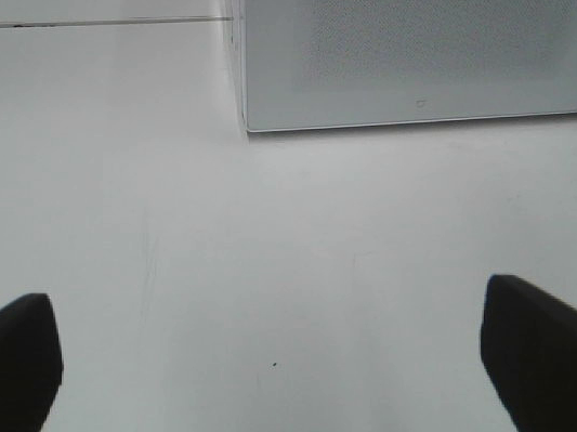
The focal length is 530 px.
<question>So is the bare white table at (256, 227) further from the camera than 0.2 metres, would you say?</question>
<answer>yes</answer>
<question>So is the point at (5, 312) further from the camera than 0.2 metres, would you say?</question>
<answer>no</answer>
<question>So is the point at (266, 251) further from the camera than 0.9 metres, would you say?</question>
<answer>no</answer>
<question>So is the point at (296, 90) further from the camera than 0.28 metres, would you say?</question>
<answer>yes</answer>
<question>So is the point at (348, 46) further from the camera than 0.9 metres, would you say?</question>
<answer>no</answer>
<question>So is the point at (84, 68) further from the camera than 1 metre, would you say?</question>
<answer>no</answer>
